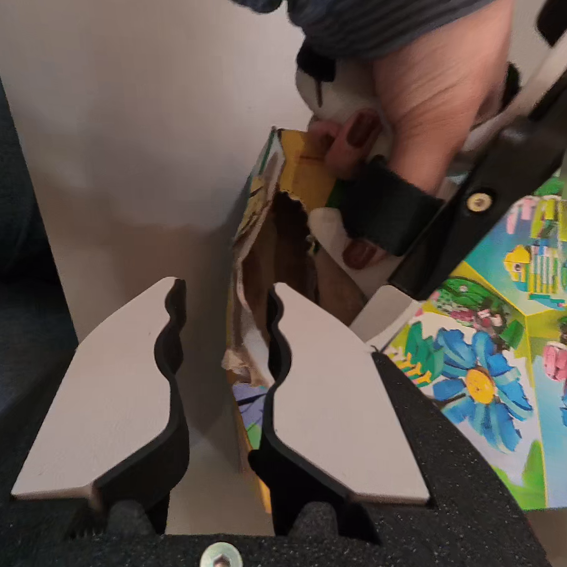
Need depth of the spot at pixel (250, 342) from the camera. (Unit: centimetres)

17.7 centimetres

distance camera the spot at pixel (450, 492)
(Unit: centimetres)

6.5 centimetres

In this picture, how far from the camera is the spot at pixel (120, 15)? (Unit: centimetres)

22.9 centimetres

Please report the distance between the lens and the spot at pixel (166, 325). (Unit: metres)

0.096 metres

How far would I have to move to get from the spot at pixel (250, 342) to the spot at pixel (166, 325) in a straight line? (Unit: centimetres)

8.4 centimetres

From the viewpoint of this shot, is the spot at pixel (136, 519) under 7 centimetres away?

yes

